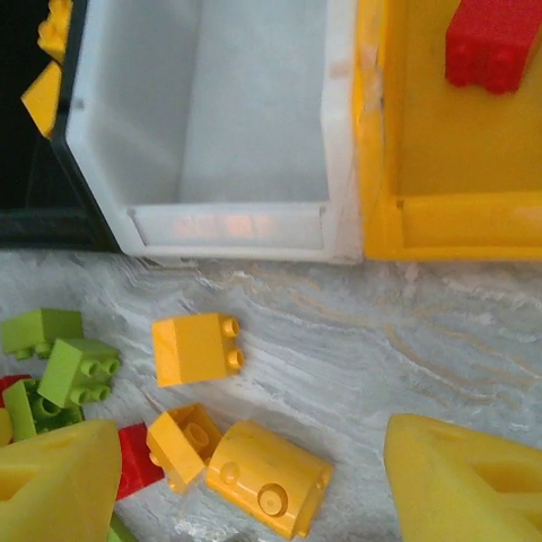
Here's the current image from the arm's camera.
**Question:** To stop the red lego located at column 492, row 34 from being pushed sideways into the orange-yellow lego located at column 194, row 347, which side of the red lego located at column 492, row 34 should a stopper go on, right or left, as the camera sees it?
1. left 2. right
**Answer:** 1.

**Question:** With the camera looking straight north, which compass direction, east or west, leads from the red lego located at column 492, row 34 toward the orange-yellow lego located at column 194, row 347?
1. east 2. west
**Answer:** 2.

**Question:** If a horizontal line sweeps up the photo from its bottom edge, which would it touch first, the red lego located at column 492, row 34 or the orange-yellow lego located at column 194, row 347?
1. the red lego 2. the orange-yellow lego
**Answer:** 2.

